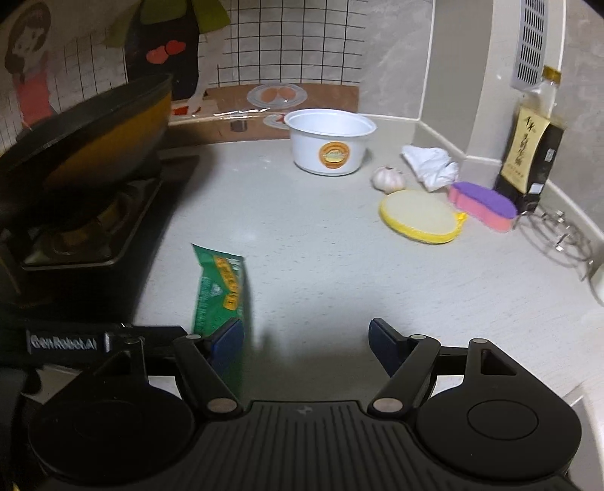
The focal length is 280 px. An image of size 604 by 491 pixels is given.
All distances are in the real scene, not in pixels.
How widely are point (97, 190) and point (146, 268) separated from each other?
102 mm

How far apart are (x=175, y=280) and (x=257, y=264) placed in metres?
0.087

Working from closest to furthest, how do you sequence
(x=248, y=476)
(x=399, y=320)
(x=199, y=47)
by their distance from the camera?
(x=248, y=476), (x=399, y=320), (x=199, y=47)

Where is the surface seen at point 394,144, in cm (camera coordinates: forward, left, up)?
(54.3, -20.3, 23.0)

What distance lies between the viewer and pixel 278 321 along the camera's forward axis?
22.9 centimetres

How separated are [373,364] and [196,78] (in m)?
0.553

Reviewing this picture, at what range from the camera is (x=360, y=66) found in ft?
1.485

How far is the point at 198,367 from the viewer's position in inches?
2.69

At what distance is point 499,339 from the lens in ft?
0.674

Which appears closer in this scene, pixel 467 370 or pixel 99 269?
pixel 467 370

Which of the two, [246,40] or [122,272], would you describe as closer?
[122,272]

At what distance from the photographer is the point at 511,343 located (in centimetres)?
19.9

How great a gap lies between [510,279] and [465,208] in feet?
0.443

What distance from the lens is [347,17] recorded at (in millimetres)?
380

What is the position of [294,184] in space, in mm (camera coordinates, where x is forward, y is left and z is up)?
(396, 9, 96)

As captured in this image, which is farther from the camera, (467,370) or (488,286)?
(488,286)

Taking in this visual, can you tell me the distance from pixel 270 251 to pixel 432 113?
0.458m

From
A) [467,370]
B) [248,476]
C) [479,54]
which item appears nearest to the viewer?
[248,476]

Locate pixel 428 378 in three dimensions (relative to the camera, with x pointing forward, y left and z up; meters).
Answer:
(0.067, -0.037, -0.037)

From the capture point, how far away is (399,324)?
225 mm

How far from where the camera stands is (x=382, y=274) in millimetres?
270

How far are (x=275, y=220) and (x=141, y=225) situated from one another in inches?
7.03

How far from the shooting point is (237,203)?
0.359m
